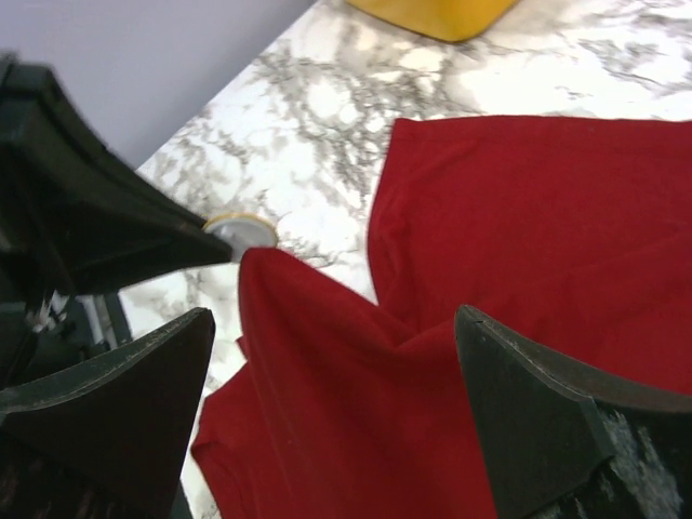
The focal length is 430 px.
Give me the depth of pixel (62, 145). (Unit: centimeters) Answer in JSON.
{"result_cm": 16.7}
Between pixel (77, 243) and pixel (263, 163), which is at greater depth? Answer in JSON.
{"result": "pixel (263, 163)"}
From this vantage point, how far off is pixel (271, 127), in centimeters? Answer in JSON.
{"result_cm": 54.0}
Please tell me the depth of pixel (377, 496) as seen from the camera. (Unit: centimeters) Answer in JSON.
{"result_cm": 26.8}
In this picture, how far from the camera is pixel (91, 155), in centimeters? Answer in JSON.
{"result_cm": 18.5}
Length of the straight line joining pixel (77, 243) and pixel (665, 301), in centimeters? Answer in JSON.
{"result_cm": 33.9}
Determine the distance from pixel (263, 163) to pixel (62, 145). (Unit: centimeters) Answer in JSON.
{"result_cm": 35.3}
